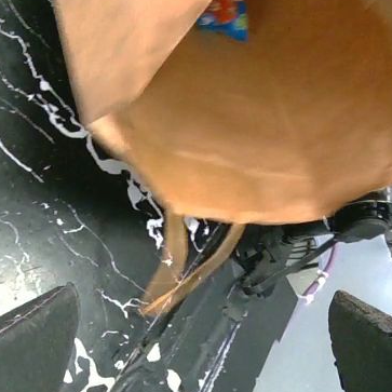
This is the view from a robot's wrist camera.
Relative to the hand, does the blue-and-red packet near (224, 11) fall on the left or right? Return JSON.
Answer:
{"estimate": "right"}
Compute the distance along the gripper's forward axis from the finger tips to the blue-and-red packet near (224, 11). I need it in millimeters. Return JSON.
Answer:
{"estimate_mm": 335}
